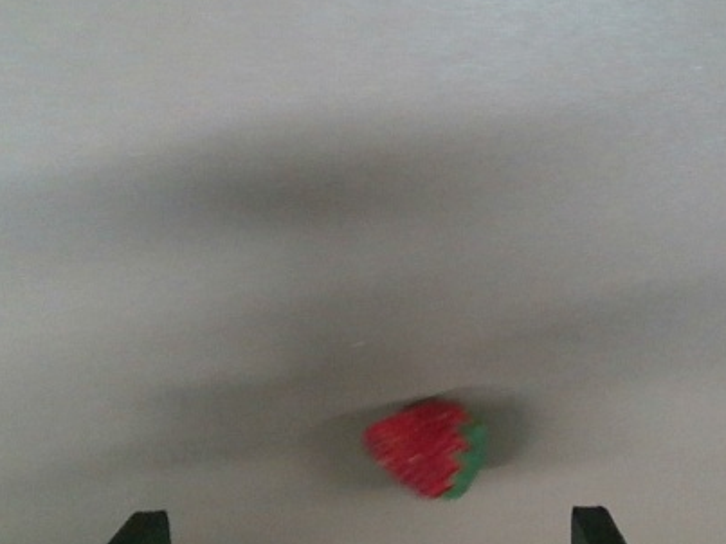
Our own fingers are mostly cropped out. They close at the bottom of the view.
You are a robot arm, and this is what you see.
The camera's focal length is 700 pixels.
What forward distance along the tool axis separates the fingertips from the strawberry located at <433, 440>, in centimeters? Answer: 5.9 centimeters.
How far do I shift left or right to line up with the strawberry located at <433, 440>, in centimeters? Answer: 1.6 centimeters right.
